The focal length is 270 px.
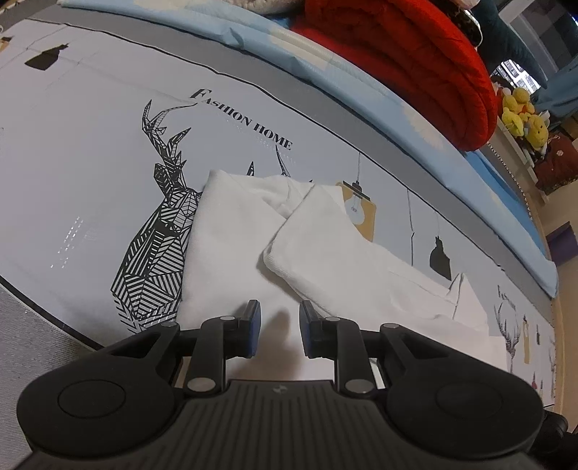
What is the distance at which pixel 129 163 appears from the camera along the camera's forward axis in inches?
7.54

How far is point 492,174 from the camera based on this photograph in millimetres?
714

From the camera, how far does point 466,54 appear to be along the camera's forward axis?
34.8 centimetres

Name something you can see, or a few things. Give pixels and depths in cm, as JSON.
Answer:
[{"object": "printed sheet", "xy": [90, 152], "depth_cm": 17.7}]

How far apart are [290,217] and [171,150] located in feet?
0.398

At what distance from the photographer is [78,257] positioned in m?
0.148

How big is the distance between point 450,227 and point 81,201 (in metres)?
0.493

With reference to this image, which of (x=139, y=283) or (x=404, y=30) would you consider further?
(x=404, y=30)

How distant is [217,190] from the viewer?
191mm

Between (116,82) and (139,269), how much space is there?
0.708 ft

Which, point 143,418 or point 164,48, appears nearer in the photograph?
point 143,418

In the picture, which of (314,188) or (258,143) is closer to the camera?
(314,188)

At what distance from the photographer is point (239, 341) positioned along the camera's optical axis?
0.099m

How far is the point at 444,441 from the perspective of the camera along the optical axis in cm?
3.6

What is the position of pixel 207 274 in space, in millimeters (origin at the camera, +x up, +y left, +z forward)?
(-22, 50, 175)

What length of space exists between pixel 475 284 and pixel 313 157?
343mm

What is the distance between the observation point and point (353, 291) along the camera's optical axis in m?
0.212

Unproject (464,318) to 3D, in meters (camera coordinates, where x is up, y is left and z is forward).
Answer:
(-0.110, -0.263, 0.313)
